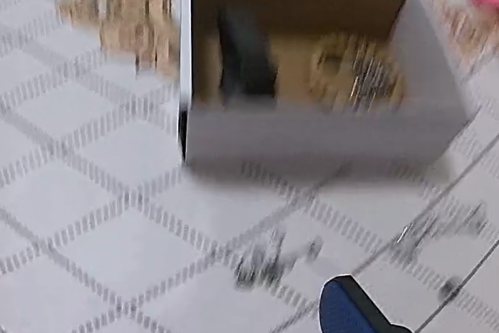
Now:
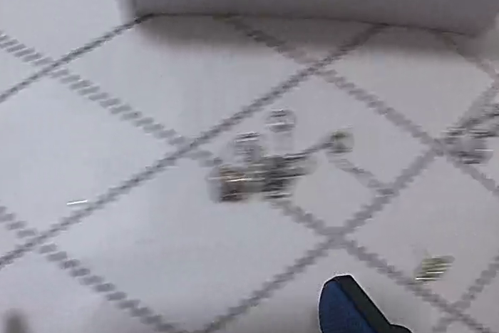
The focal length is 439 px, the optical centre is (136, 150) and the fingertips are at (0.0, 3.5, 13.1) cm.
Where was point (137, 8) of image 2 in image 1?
[186, 158]
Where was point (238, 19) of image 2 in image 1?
[253, 162]
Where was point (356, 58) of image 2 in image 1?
[334, 188]
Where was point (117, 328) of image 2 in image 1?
out of view
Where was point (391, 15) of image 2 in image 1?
[361, 157]
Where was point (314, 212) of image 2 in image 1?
[298, 294]
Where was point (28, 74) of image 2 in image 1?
[112, 198]
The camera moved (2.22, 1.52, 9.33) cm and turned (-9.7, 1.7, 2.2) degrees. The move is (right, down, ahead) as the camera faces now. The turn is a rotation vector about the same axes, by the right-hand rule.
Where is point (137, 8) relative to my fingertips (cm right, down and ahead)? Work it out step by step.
In image 1: (186, 158)
Lens distortion: small
With the camera's turn undone = (186, 158) rotated by (9.7, -1.7, -2.2) degrees = (172, 82)
Disparity in y = 82 - 8 = 74 px
Pixels from centre = 82 - 150 = -68 px
Depth = (focal length * move down - pixels from centre * move ahead) / disparity = (439 * 1.52 - (-68) * 9.33) / 74 = (667.28 - (-634.44)) / 74 = 1301.72 / 74 = 17.6 cm
Right of the camera: about 0.0 cm
Down from the camera: about -5.9 cm
From the fingertips = (right, down, depth) - fingertips = (0.0, -5.9, 17.6) - (0.0, 3.5, 13.1) = (0.0, -9.4, 4.5) cm
Between the fingers? no
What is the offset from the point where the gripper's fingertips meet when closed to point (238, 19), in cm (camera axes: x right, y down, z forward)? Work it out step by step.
In image 1: (253, 162)
Lens distortion: too large to triangulate
Depth by eye: about 17.3 cm
Right of the camera: about 4.2 cm
Down from the camera: about -5.4 cm
From the fingertips = (right, down, depth) - fingertips = (4.2, -5.4, 17.3) - (0.0, 3.5, 13.1) = (4.2, -8.9, 4.2) cm
Between the fingers? no
